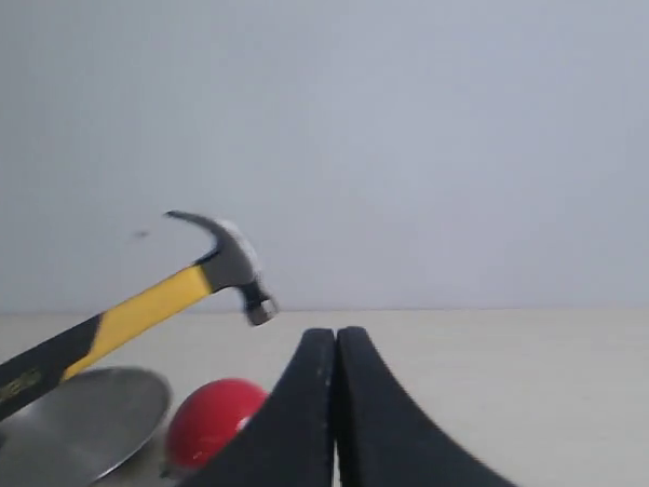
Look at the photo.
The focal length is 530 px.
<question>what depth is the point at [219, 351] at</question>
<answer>Around 672 mm</answer>
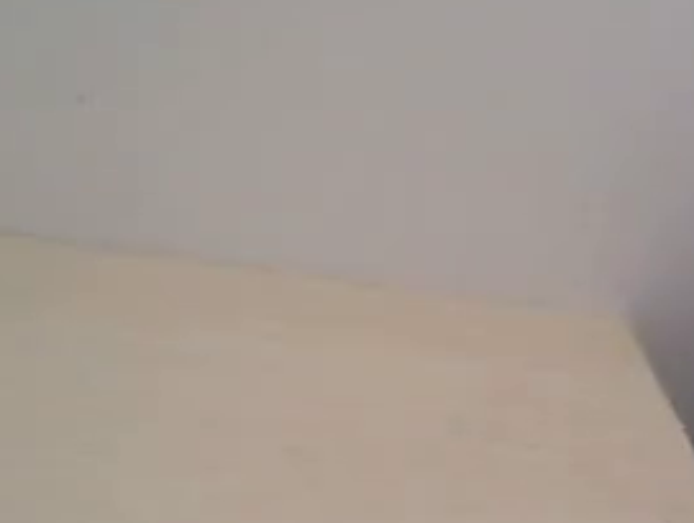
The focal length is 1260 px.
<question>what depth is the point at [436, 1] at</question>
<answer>Around 532 mm</answer>
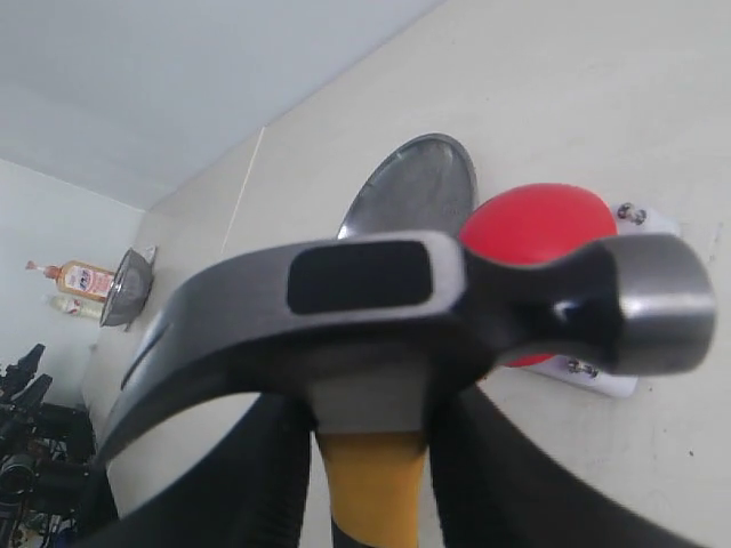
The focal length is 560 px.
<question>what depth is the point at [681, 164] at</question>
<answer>Around 274 mm</answer>
